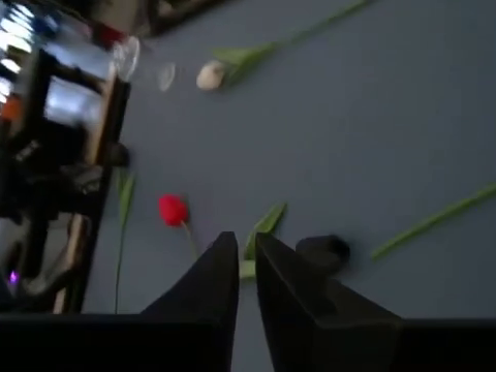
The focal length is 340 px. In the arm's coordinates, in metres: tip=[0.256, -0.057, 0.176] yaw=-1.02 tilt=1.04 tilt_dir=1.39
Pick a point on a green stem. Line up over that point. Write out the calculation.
Green stem: pixel (381, 251)
Going straight down, the gripper lands at: (449, 261)
Gap right in the picture: about -0.043 m
Gap up in the picture: about 0.009 m
Picture right, in the arm's axes = (cos(yaw), sin(yaw)) = (cos(-1.02), sin(-1.02)) = (0.523, -0.852)
Picture up, in the arm's axes = (-sin(yaw), cos(yaw)) = (0.852, 0.523)
Move = gap right * picture right + gap up * picture up = -0.043 * (0.523, -0.852) + 0.009 * (0.852, 0.523) = (-0.015, 0.041) m
Target = tip + move = (0.256, -0.057) + (-0.015, 0.041) = (0.241, -0.016) m
Length of the move = sqrt((-0.015)^2 + 0.041^2) = 0.044 m
Already lined up (within 0.02 m)? 0.044 >= 0.02, so no
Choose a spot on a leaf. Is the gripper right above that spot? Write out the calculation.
Leaf: pixel (269, 222)
Going straight down, the gripper lands at: (449, 261)
Gap right in the picture: about -0.149 m
Gap up in the picture: about 0.042 m
Picture right, in the arm's axes = (cos(yaw), sin(yaw)) = (cos(-1.02), sin(-1.02)) = (0.523, -0.852)
Picture up, in the arm's axes = (-sin(yaw), cos(yaw)) = (0.852, 0.523)
Move = gap right * picture right + gap up * picture up = -0.149 * (0.523, -0.852) + 0.042 * (0.852, 0.523) = (-0.042, 0.149) m
Target = tip + move = (0.256, -0.057) + (-0.042, 0.149) = (0.214, 0.092) m
Length of the move = sqrt((-0.042)^2 + 0.149^2) = 0.155 m
Lined up (within 0.02 m)? 0.155 >= 0.02, so no
